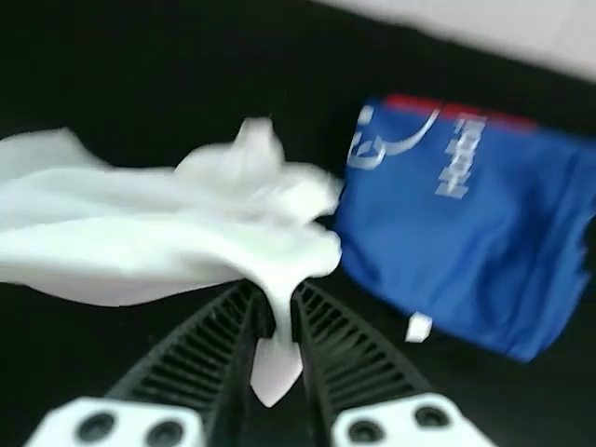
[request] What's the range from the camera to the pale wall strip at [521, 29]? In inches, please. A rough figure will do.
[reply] Its depth is about 16 in.
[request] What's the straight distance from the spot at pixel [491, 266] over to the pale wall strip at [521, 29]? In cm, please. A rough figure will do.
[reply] Straight line: 24 cm.
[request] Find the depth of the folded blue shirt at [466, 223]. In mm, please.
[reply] Somewhere near 301 mm.
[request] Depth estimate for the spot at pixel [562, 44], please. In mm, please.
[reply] 403 mm, roughly.
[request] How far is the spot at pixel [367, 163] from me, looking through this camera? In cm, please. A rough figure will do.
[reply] That's 30 cm.
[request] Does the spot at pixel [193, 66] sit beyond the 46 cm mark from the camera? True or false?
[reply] False
